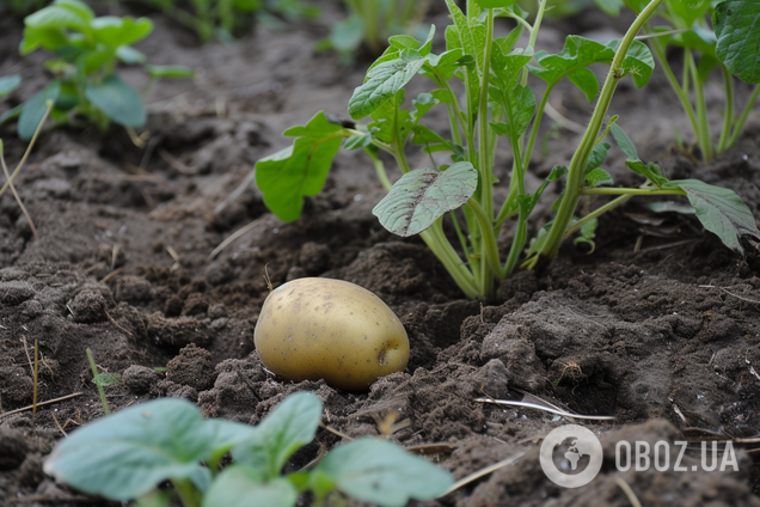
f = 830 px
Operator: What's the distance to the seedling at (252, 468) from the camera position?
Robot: 13.3 inches
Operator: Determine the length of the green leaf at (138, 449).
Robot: 3.2 inches
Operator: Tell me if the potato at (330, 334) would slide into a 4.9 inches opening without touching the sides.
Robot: Yes
